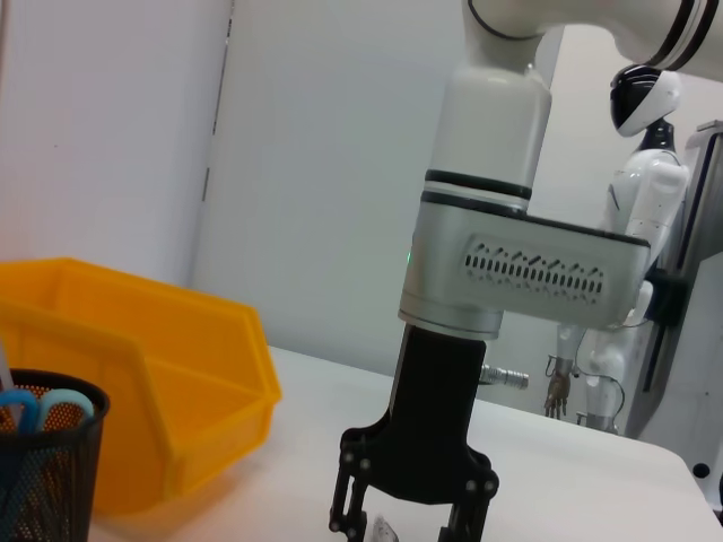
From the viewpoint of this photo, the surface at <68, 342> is 41.5 cm away.
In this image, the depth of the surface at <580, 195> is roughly 249.7 cm.
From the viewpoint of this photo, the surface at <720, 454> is 188.3 cm away.
